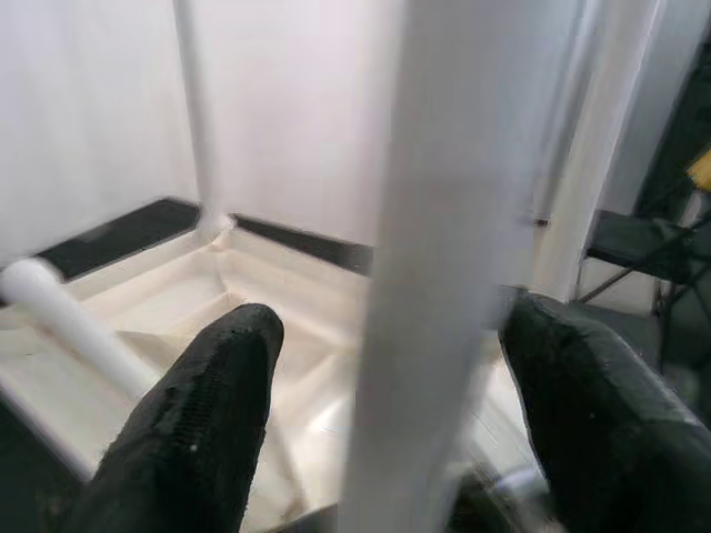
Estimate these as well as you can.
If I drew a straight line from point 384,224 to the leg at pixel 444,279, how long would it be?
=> Around 1.5 cm.
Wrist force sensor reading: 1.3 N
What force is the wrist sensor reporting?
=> 1.3 N
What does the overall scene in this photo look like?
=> A thick pale post rises through the foreground, with a dark gripper finger on either side of it. Behind it is a cream-coloured, tray-like structure with pale poles, set against light walls or panels. Dark furniture and a bit of yellow can be seen at the right edge.
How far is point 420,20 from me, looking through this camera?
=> It's roughly 7.0 cm from the lens.
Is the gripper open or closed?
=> Open
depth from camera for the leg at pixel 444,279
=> Close to 8.4 cm.
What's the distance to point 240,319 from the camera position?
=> It's about 9.2 cm away.
